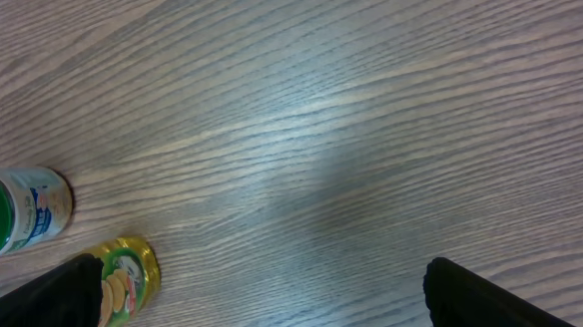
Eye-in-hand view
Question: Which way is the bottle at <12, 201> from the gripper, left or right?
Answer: Left

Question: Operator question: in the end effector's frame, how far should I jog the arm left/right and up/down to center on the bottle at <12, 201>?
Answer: Left: 7.3 inches and down: 2.2 inches

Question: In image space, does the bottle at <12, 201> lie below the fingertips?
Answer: No

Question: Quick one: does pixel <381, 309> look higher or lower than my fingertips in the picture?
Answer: Lower

